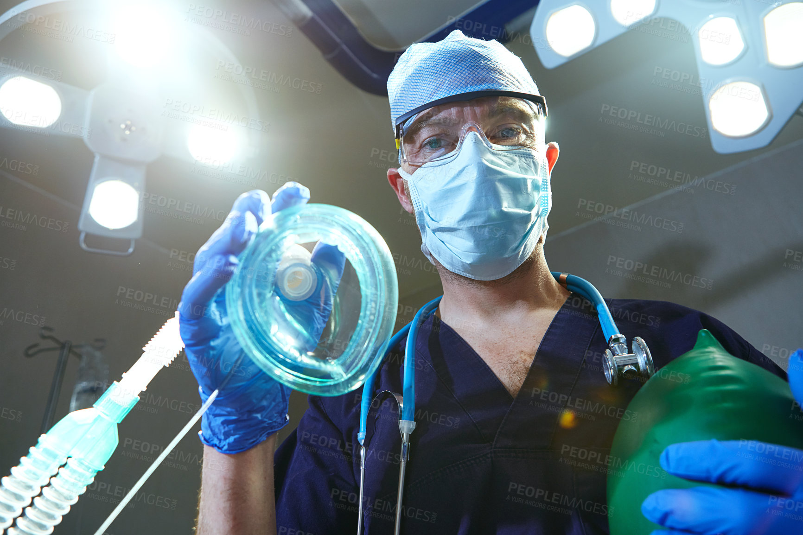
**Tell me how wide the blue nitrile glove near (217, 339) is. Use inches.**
4.5 in

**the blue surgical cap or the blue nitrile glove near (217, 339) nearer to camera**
the blue nitrile glove

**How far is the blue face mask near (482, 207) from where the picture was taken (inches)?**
22.0 in

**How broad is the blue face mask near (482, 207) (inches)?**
5.9 in

